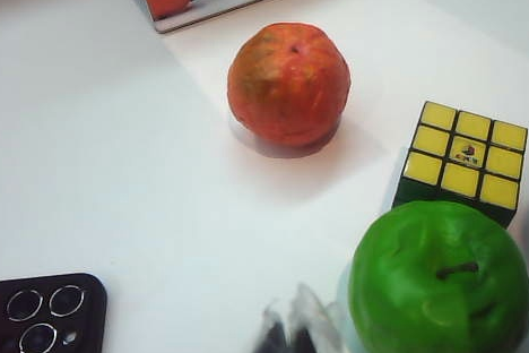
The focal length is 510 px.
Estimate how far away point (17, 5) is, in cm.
40.1
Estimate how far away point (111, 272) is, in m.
0.271
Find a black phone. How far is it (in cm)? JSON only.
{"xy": [23, 337], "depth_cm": 23.7}
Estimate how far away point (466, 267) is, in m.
0.204
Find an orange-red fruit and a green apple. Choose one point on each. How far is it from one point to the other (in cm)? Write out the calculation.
Orange-red fruit: pixel (288, 83), depth: about 28.2 cm
Green apple: pixel (441, 307), depth: about 19.8 cm
Offset across the image: about 11.7 cm
Depth offset = 28.2 - 19.8 = 8.4 cm
Straight-line distance = sqrt(offset across the image^2 + depth offset^2) = sqrt(11.7^2 + 8.4^2) = 14.4 cm
